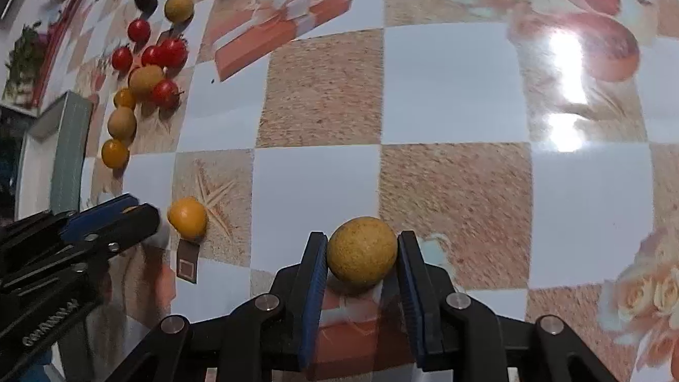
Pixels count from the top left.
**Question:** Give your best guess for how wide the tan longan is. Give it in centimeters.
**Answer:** 3 centimetres

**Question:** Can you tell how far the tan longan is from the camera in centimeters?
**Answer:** 10 centimetres

